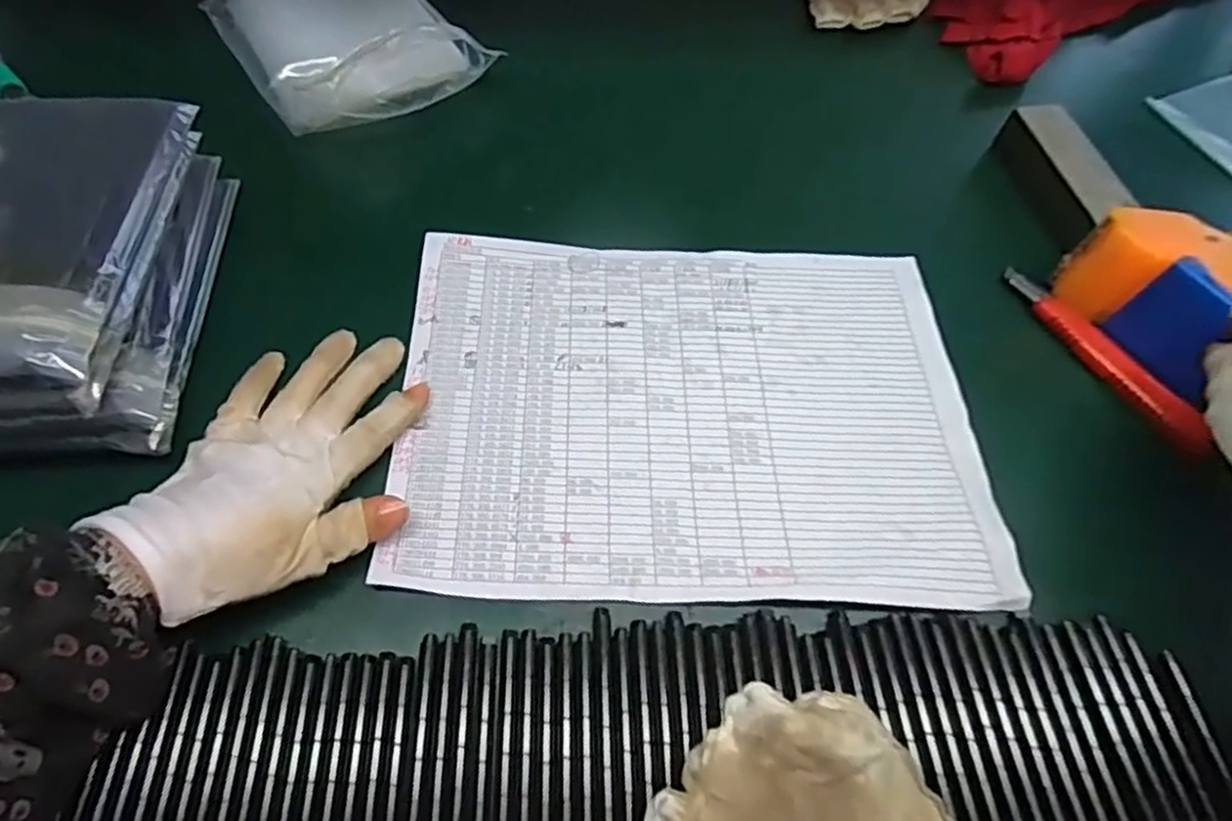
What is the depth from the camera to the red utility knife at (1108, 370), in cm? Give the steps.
Edges: (1005, 269), (1213, 452)
Actual size across the line of sight: about 14.5 cm
Size in the image = sqrt((1213 - 1005)^2 + (452 - 269)^2) = 277 px
Focal length: about 710 px
Distance = focal length * actual size / size in the image = 710 * 14.5 / 277 = 37.2 cm
